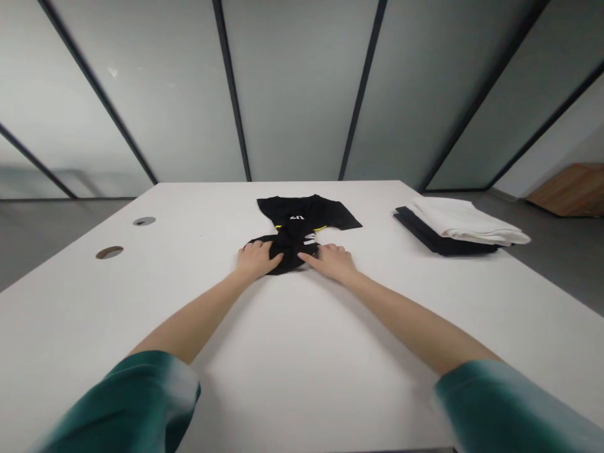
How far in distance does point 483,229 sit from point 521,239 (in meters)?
0.081

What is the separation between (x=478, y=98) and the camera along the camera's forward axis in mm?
1701

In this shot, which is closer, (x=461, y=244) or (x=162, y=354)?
(x=162, y=354)

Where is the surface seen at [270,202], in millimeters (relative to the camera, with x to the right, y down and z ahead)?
(-127, -127, 765)

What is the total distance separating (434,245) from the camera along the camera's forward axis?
573 mm

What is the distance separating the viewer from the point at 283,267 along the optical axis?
47.1 cm

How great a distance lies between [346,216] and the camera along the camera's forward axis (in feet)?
2.271

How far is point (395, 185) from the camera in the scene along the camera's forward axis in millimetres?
996

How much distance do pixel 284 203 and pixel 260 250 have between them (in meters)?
0.352

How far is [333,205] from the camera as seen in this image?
738 mm

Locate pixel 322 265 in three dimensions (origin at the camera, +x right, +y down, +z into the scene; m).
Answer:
(0.044, 0.115, 0.435)

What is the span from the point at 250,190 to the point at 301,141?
4.400 feet

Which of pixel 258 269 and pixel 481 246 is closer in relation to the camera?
pixel 258 269

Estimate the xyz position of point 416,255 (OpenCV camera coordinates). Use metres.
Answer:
(0.303, 0.103, 0.542)

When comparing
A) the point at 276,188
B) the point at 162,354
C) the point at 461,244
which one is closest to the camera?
the point at 162,354

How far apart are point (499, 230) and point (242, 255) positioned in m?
0.612

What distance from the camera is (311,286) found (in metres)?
0.430

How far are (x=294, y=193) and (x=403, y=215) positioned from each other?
432 millimetres

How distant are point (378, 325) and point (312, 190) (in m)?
0.690

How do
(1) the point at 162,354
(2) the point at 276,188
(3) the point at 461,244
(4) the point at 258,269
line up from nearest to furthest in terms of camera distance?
(1) the point at 162,354 → (4) the point at 258,269 → (3) the point at 461,244 → (2) the point at 276,188

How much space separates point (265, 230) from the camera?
604 mm

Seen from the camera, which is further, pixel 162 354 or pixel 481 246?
pixel 481 246

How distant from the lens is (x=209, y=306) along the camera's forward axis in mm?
328
